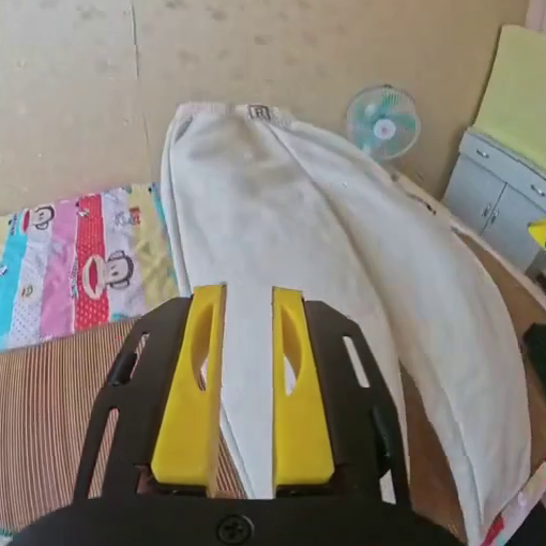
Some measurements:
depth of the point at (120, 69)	104.6cm
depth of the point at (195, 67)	118.5cm
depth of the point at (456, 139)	208.4cm
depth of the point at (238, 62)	123.8cm
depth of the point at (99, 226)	112.5cm
